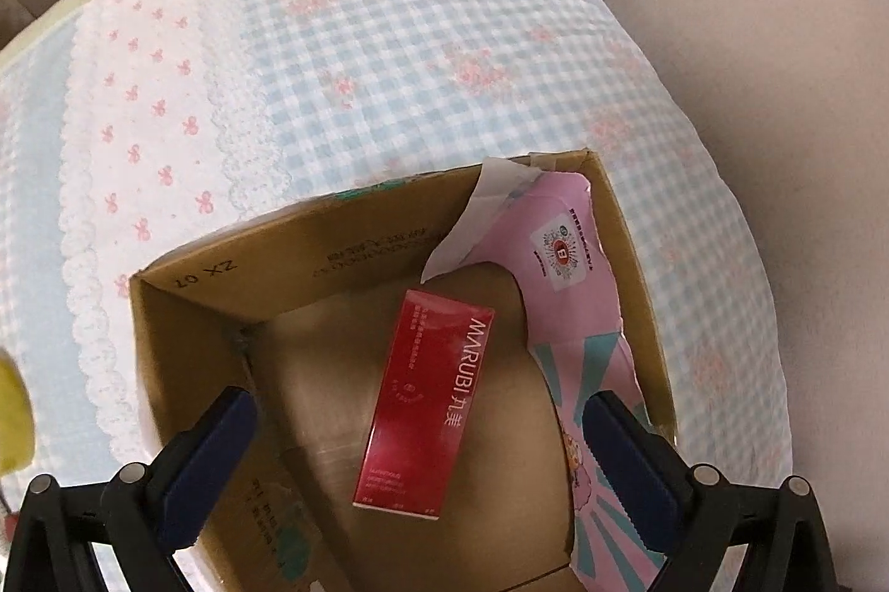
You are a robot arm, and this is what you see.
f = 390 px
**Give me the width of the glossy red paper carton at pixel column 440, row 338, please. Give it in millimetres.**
42 millimetres

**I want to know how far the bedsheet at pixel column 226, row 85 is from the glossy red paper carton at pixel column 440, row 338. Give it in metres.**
0.228 metres

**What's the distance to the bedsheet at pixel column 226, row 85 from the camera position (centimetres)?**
22.6 centimetres

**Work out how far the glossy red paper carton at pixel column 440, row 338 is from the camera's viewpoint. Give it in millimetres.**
174 millimetres

